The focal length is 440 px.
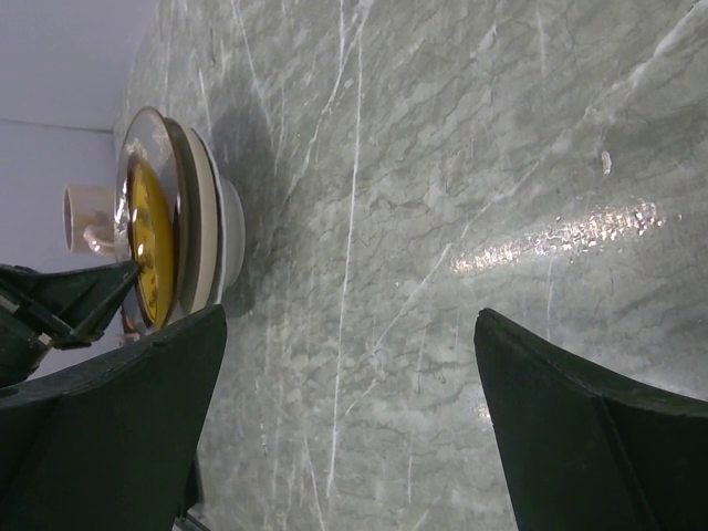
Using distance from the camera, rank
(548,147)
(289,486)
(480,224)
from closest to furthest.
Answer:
(548,147), (480,224), (289,486)

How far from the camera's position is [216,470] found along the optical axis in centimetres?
51.1

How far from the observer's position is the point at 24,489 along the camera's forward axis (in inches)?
2.55

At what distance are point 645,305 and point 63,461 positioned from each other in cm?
17.8

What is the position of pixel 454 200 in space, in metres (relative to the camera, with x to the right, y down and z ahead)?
(0.047, -0.032, 0.224)

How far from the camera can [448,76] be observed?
0.729 ft

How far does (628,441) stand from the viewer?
6.2cm

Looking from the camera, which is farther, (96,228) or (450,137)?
(96,228)

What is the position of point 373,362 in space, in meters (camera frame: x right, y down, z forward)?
(0.007, 0.064, 0.279)

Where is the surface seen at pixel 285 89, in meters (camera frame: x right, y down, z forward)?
(-0.061, -0.139, 0.345)

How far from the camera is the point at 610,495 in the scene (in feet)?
0.220

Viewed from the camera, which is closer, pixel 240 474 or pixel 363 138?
pixel 363 138

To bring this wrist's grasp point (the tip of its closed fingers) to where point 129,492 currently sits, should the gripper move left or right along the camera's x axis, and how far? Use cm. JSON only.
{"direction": "left", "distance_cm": 4.4}

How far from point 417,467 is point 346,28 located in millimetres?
279

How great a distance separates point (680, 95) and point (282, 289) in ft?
0.952

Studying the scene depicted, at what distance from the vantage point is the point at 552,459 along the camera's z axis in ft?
0.285

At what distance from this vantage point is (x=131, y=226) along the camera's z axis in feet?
1.436

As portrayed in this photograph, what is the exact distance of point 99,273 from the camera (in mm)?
409

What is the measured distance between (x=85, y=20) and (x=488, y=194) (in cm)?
69.1

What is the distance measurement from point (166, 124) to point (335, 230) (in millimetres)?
179

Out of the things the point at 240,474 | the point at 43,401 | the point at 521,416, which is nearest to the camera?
the point at 43,401

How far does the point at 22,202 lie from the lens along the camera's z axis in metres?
0.769

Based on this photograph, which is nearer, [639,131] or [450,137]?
[639,131]

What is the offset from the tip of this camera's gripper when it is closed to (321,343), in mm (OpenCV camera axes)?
(-25, 41, 175)

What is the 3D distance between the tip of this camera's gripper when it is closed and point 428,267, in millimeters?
101

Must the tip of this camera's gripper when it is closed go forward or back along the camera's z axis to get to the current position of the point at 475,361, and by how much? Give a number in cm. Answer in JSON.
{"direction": "forward", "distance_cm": 7.0}

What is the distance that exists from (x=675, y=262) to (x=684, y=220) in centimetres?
1.5
